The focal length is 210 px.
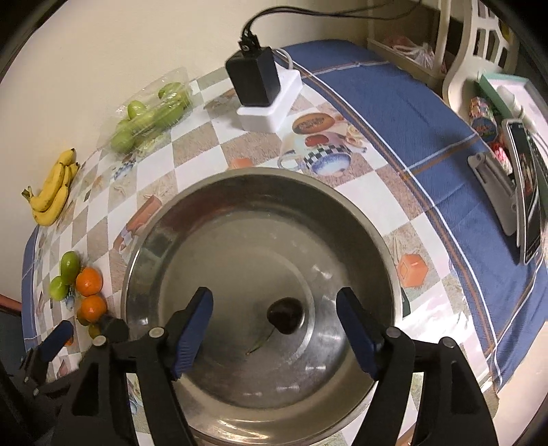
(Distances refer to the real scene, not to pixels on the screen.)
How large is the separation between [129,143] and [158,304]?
0.27 metres

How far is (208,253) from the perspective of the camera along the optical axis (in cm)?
18.6

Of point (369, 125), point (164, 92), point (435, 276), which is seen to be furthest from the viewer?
point (164, 92)

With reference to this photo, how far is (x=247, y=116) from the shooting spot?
0.685 ft

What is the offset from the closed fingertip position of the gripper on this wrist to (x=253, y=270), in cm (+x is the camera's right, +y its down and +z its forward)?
(-1.7, -0.7, 4.4)

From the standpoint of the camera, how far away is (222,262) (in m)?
0.18

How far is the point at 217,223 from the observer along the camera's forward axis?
0.19m

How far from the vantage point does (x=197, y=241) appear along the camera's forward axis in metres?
0.19

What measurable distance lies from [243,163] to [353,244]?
0.463 feet

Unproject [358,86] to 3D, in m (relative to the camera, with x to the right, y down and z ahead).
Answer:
(0.125, -0.217, 0.232)

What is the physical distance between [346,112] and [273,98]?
92 millimetres

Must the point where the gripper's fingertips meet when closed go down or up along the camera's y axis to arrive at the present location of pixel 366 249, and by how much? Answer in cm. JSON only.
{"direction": "up", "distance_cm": 2.7}

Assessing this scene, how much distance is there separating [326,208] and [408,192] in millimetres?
91

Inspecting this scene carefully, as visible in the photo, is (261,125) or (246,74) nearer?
(246,74)

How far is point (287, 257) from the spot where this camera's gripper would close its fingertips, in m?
0.05

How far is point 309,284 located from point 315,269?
0.01 m

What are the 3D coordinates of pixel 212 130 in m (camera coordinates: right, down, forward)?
(-0.081, -0.139, 0.246)

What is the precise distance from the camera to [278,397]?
0.13 metres

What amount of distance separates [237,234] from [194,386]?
148 mm

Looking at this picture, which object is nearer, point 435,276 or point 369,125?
point 435,276

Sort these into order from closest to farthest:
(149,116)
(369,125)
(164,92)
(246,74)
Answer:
1. (246,74)
2. (369,125)
3. (149,116)
4. (164,92)

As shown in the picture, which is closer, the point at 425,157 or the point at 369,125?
the point at 425,157

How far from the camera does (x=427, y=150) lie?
178 mm

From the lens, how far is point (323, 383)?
0.428 feet

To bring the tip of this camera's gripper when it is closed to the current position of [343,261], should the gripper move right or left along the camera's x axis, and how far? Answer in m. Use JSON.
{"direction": "right", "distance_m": 0.054}

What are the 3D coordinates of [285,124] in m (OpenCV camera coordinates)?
(0.015, -0.133, 0.226)

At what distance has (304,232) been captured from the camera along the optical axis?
0.567 ft
